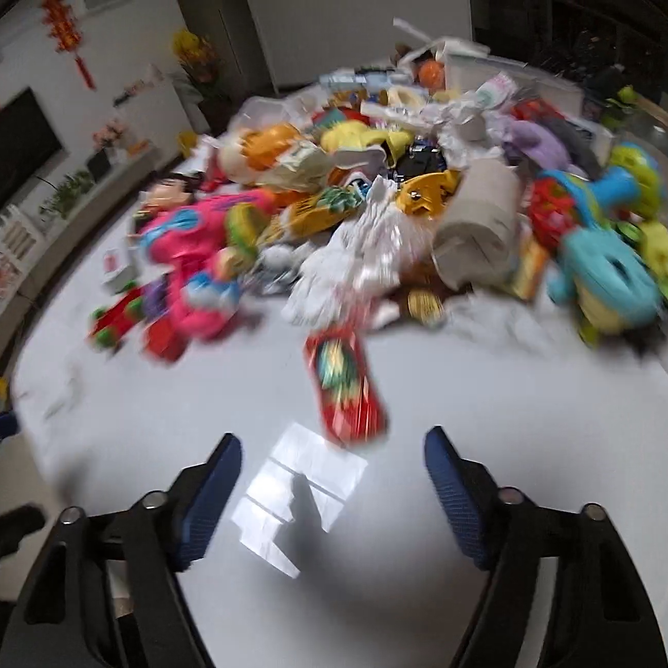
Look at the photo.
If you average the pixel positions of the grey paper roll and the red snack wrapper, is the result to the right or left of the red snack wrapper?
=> Right.
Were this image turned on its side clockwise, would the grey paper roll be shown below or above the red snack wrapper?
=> Below.
